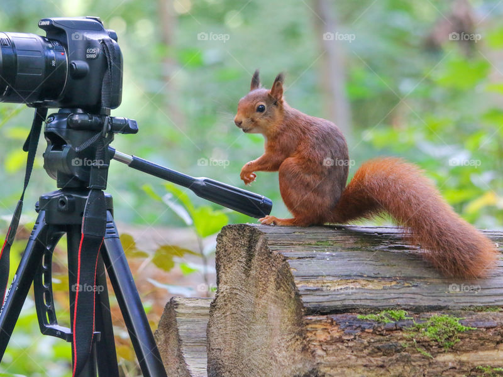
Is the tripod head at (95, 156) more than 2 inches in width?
Yes.

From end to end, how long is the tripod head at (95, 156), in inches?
10.6 inches.

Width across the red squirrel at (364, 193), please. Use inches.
3.8 inches.

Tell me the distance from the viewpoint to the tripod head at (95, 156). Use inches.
38.8 inches.

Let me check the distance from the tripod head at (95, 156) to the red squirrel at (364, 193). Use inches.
12.4 inches.

